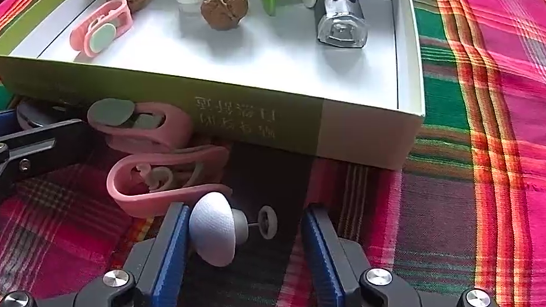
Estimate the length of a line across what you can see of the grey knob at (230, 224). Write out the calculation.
True size ≈ 2.0 cm
Edges: (211, 192), (242, 243)
Size in the image = √((242 - 211)² + (243 - 192)²) = 60 px
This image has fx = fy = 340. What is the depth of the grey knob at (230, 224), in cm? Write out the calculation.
Distance = focal length × true size / size in the image = 340 × 2.0 / 60 = 11.3 cm
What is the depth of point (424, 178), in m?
0.13
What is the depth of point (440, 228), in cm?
11.6
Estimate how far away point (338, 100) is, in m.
0.12
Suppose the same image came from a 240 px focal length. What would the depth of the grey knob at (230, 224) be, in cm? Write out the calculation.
Distance = focal length × true size / size in the image = 240 × 2.0 / 60 = 8.0 cm
